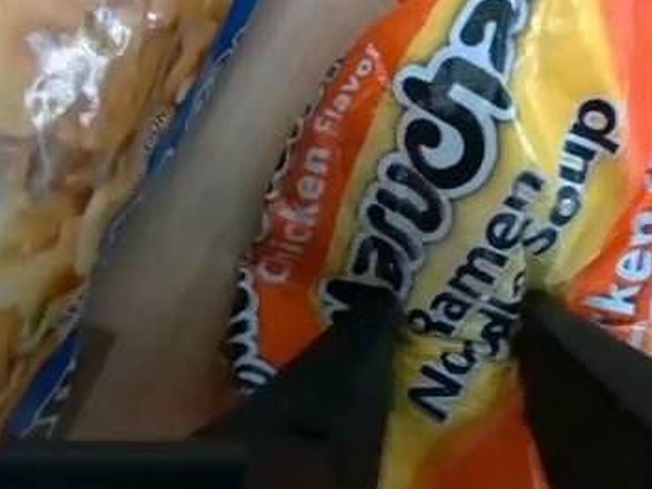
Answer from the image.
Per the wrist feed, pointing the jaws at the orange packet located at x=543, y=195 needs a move up.
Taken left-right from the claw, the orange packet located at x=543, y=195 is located 1.1 centimeters right.
